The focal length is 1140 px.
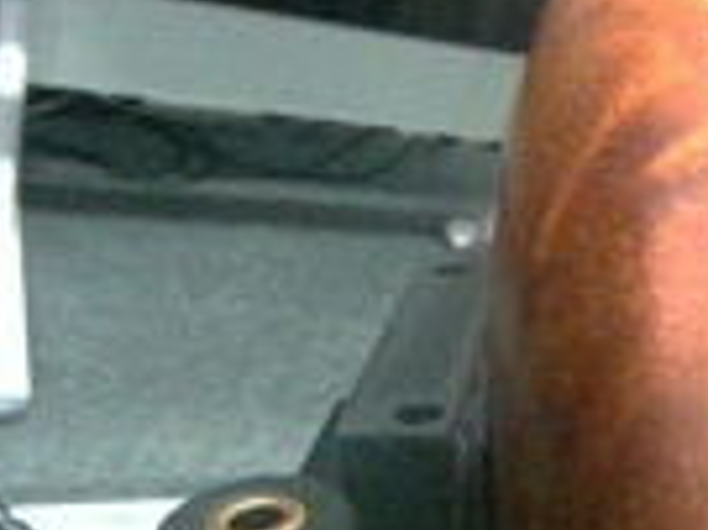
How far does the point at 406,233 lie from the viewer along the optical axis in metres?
1.973

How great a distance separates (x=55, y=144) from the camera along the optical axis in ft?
6.470

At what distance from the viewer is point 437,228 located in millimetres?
2018

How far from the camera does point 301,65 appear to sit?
66.76 inches

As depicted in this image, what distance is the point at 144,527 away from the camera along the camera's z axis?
4.384 ft

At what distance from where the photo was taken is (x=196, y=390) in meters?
1.538

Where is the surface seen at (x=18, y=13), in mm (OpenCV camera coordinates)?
(-392, -306, 1525)

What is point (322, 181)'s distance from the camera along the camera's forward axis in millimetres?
2062

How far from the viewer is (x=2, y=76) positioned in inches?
61.47

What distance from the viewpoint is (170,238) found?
1.820 meters
